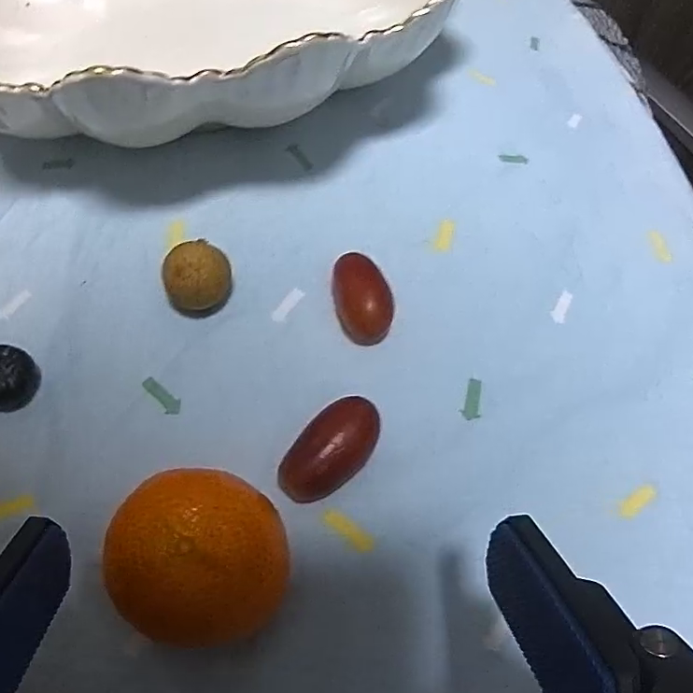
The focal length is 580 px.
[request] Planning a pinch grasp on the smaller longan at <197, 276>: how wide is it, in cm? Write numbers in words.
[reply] Two centimetres
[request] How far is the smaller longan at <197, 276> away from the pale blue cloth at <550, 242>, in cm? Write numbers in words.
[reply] Thirteen centimetres
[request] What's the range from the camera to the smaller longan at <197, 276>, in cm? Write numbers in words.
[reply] Seventeen centimetres
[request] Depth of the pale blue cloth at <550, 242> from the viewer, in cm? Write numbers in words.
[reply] Twenty centimetres
